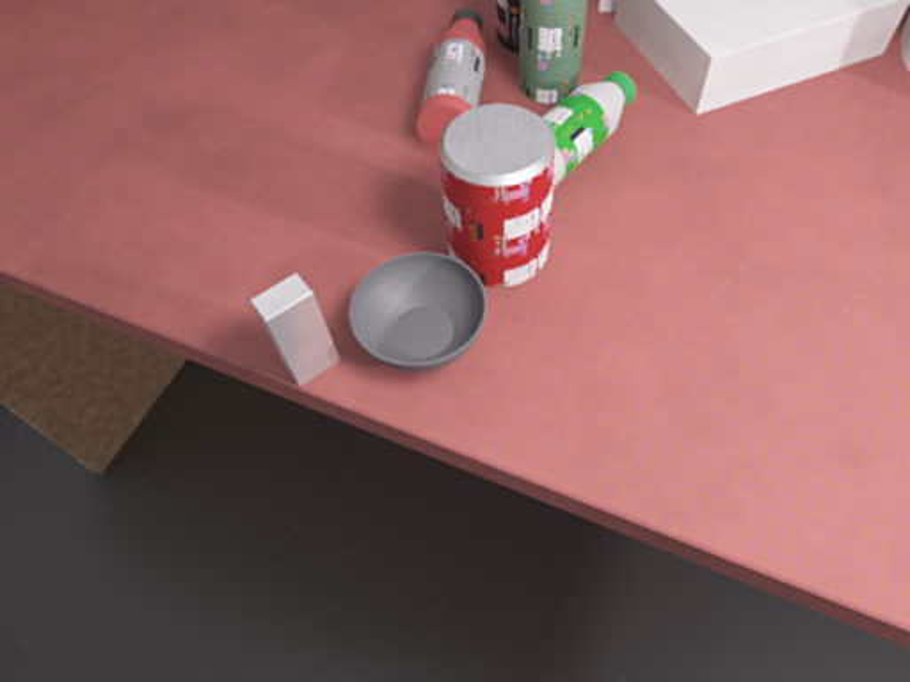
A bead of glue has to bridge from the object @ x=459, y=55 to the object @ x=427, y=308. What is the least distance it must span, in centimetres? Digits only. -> 14.1
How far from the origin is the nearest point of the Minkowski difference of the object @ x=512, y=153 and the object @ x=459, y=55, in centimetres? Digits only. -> 7.6
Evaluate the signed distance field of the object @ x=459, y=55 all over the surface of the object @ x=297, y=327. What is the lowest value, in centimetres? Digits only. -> 20.4
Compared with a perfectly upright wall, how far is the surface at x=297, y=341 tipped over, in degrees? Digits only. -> 0
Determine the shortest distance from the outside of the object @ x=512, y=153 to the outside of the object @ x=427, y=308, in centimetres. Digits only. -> 0.8
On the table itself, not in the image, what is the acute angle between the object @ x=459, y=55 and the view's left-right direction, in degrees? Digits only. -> 82
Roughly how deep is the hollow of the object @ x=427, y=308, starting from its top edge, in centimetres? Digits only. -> 3.1
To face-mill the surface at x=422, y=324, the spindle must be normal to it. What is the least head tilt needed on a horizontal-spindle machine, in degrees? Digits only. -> 90
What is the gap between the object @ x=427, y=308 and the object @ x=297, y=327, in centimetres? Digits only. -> 1.5
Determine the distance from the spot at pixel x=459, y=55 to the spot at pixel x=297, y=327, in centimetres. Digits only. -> 29.8
